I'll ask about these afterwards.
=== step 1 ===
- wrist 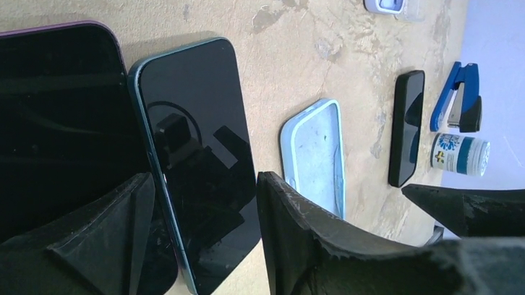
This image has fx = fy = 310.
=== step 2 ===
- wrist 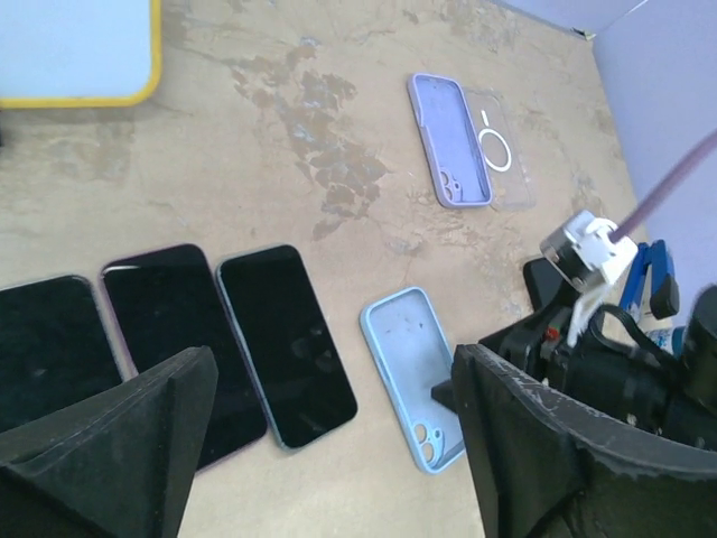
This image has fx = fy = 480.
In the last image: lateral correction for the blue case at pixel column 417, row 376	Right
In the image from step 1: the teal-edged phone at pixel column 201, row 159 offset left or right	Left: 0.4 cm
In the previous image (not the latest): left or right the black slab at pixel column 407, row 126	Right
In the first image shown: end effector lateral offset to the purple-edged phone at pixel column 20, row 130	Left: 6.8 cm
